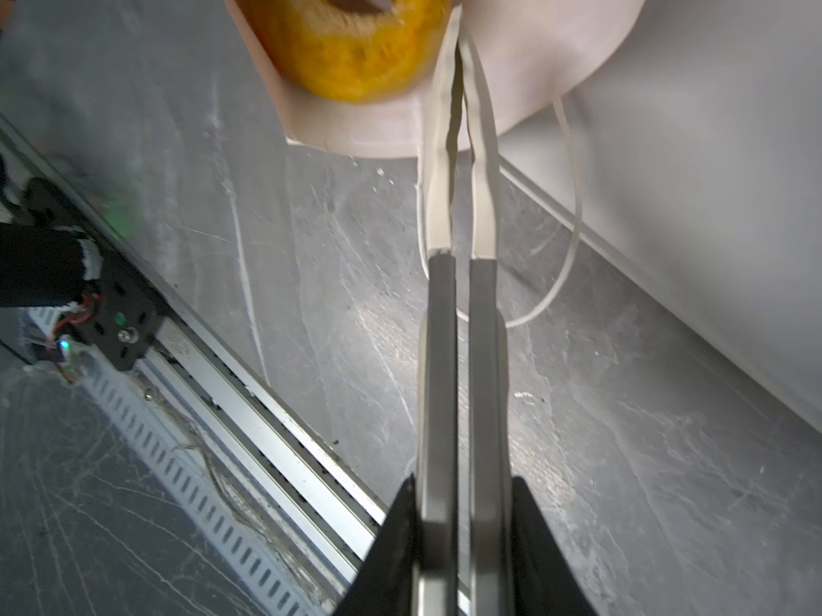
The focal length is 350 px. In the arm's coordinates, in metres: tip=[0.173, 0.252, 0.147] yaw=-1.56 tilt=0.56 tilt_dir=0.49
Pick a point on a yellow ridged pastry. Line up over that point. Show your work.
Yellow ridged pastry: pixel (352, 56)
Going straight down, the gripper lands at: (458, 495)
Error right in the image ≈ -0.069 m
Error up in the image ≈ 0.161 m
Image right, in the arm's axes = (cos(yaw), sin(yaw)) = (cos(-1.56), sin(-1.56)) = (0.011, -1.000)
Image up, in the arm's axes = (-sin(yaw), cos(yaw)) = (1.000, 0.011)
Move = error right × image right + error up × image up = -0.069 × (0.011, -1.000) + 0.161 × (1.000, 0.011) = (0.160, 0.071) m
Goal = tip + move = (0.173, 0.252) + (0.160, 0.071) = (0.333, 0.323) m
Length of the move = √(0.160² + 0.071²) = 0.175 m
Lined up before the move (within 0.02 m)? 0.175 ≥ 0.02, so no
